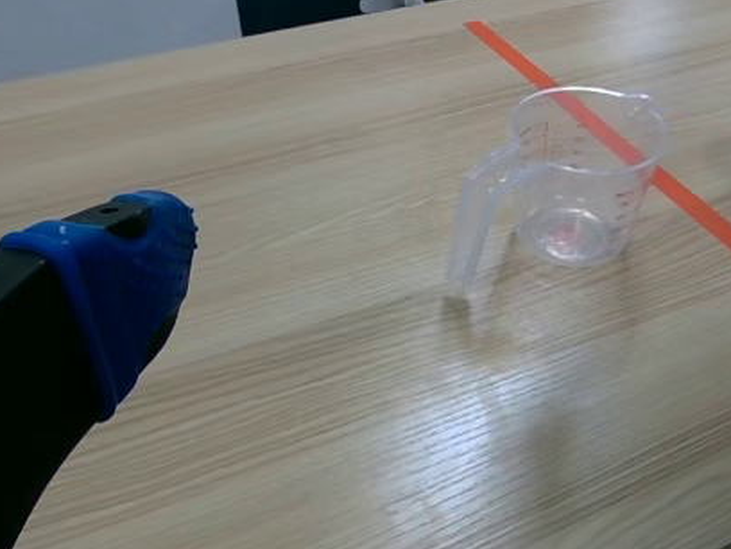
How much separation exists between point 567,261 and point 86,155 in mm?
375

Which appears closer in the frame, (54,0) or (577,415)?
(577,415)

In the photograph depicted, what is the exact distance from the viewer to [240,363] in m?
0.403

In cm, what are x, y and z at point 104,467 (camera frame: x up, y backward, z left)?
(-9.5, -36.1, 12.8)

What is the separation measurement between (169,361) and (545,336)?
21.4 centimetres

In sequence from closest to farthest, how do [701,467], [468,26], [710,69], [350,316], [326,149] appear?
[701,467] → [350,316] → [326,149] → [710,69] → [468,26]

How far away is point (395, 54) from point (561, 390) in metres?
0.402

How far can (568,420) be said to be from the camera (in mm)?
364

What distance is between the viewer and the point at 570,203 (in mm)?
399

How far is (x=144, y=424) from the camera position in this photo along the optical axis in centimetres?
37.9

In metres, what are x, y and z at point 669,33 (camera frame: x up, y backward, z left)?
(0.243, -0.678, -0.306)

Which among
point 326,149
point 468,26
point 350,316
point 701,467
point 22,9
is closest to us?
point 701,467

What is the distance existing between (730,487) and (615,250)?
0.158 meters

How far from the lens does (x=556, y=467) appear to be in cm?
34.5

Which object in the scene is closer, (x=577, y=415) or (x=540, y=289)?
(x=577, y=415)

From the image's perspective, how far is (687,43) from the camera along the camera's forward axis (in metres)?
0.658

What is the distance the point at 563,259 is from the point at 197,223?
0.248 m

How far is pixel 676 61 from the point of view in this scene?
634 millimetres

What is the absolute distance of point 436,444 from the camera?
360 mm

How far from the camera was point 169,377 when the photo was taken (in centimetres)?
39.9

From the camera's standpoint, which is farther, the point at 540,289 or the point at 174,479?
the point at 540,289

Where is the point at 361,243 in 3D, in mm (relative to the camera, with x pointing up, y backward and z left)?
(21, -471, 2)

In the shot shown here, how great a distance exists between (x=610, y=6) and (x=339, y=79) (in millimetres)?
321
